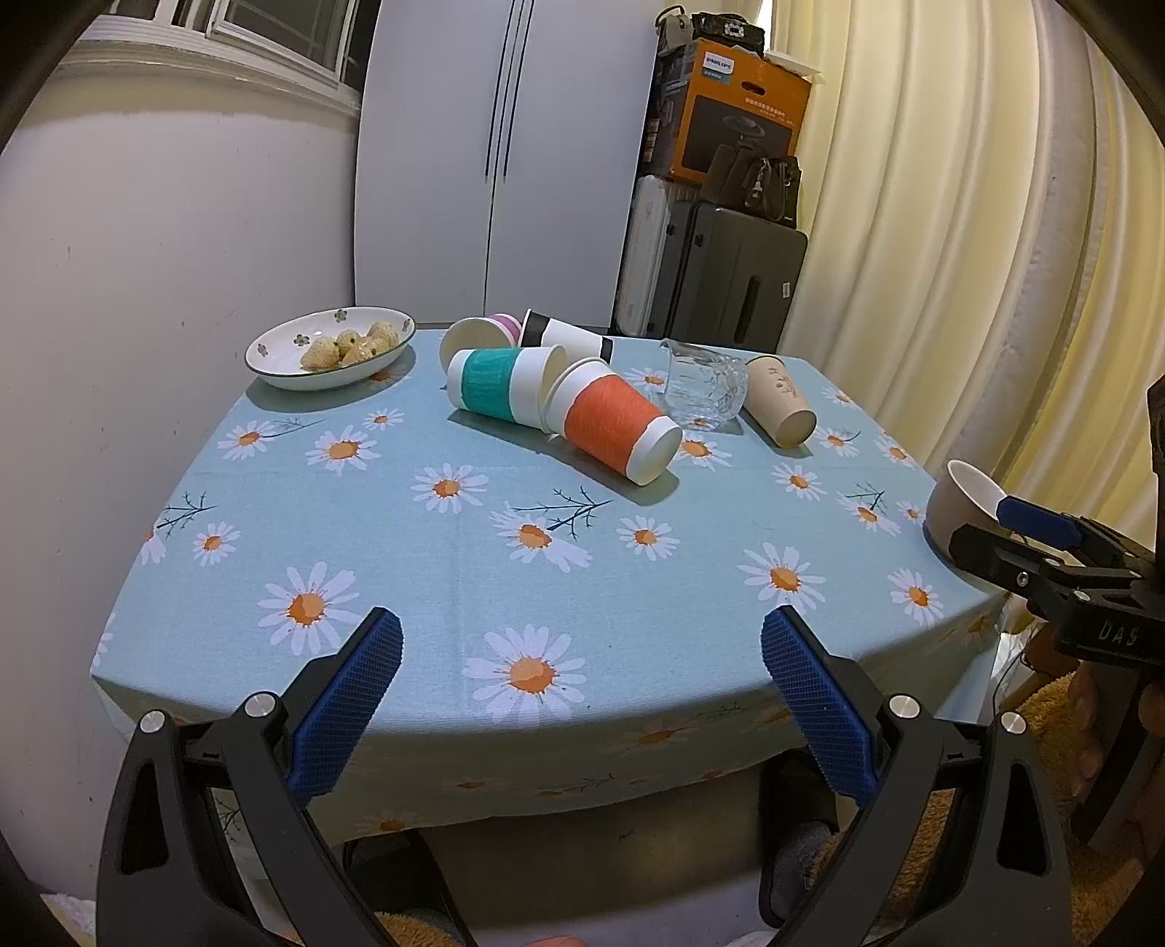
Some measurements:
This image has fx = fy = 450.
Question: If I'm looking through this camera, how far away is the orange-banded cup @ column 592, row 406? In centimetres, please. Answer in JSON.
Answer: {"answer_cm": 32.9}

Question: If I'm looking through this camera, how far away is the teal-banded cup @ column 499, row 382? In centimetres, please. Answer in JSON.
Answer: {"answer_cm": 35.0}

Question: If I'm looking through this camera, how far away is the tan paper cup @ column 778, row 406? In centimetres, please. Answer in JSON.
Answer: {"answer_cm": 41.0}

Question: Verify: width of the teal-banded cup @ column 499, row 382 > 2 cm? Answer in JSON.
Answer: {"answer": true}

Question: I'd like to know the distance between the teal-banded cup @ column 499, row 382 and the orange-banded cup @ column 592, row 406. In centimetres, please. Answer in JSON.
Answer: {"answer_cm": 8.0}

